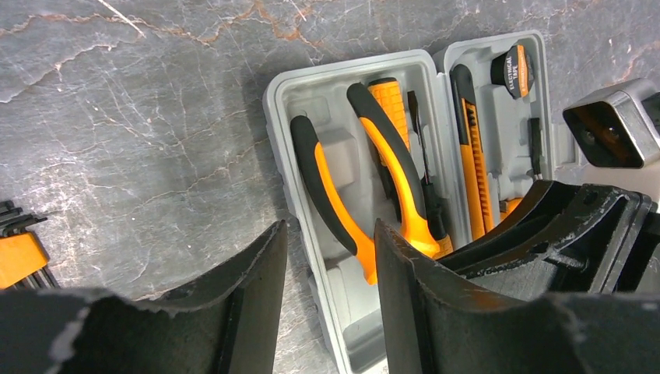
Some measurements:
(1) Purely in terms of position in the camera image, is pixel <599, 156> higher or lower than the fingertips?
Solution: Higher
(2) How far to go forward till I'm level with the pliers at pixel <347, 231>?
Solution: About 2.2 cm
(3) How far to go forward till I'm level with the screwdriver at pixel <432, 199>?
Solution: About 6.8 cm
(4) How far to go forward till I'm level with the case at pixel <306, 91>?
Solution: About 9.2 cm
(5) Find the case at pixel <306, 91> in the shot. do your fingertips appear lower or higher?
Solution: Lower
